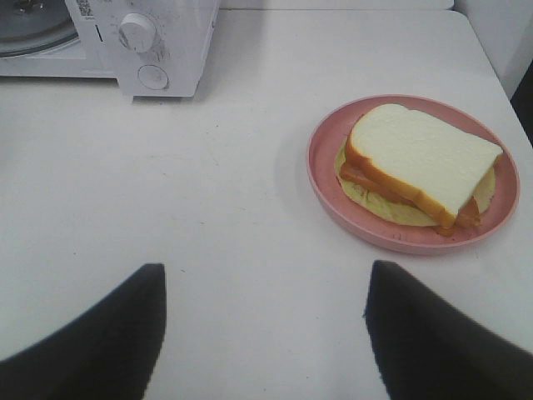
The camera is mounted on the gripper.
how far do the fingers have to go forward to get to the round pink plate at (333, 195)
Around 11.4 inches to go.
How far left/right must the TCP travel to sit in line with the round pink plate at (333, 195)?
Roughly 2.9 inches to the right for the round pink plate at (333, 195).
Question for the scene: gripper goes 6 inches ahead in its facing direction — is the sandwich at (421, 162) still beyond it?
yes
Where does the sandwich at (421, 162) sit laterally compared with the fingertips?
My estimate is 5.9 inches to the right.
